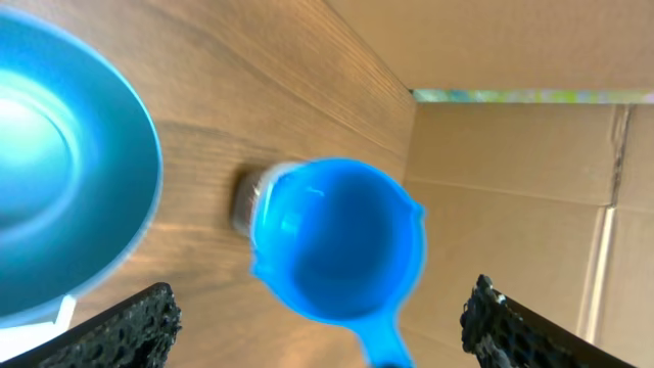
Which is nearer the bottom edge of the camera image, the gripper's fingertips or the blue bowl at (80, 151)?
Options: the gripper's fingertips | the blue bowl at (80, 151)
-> the gripper's fingertips
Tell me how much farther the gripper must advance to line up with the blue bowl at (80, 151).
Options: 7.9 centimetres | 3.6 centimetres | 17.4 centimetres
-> 17.4 centimetres
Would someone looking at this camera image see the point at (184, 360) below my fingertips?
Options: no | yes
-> yes
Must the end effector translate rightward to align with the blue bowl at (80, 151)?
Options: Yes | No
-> No
